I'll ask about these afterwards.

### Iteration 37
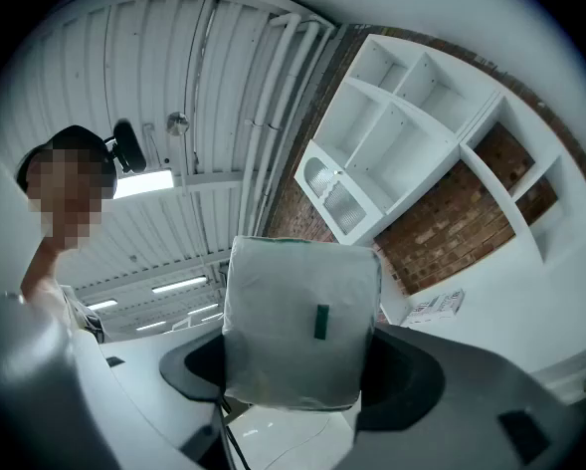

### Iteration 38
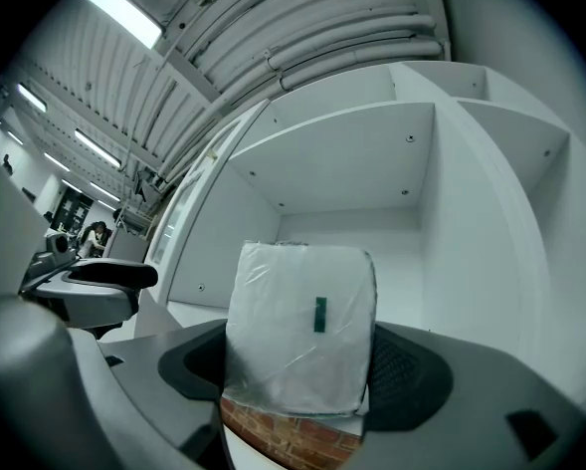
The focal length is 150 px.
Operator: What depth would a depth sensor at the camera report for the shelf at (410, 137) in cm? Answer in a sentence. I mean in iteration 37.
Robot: The camera depth at the shelf at (410, 137) is 58.9 cm.
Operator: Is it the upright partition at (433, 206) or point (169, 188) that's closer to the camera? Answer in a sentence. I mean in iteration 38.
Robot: From the camera's viewpoint, the closer of the upright partition at (433, 206) and point (169, 188) is the upright partition at (433, 206).
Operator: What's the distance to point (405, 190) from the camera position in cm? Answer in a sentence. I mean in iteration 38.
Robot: Measured from the camera, point (405, 190) is 26.8 cm away.
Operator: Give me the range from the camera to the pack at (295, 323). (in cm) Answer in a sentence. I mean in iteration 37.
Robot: The camera sees the pack at (295, 323) at a depth of 7.6 cm.
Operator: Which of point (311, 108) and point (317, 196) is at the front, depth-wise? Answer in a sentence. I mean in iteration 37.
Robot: Weighing point (311, 108) against point (317, 196) for camera distance, the nearer is point (317, 196).
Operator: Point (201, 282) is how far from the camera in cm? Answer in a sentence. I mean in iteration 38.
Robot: Measured from the camera, point (201, 282) is 26.3 cm away.
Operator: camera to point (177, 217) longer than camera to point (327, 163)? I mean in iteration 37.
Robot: Yes
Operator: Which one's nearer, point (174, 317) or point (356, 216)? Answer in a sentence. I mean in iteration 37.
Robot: Checking point (174, 317) against point (356, 216), the one with less depth is point (356, 216).
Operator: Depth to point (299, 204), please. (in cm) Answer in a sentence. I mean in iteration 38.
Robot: The estimated depth of point (299, 204) from the camera is 41.9 cm.
